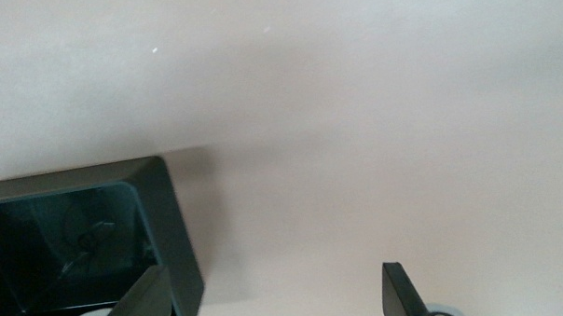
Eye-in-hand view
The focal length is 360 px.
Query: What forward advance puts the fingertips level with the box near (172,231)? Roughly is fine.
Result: Roughly 28 cm.
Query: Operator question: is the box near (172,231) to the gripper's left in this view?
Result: Yes.
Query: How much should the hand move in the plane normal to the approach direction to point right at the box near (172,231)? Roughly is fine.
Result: Left: 15 cm; down: 9 cm.
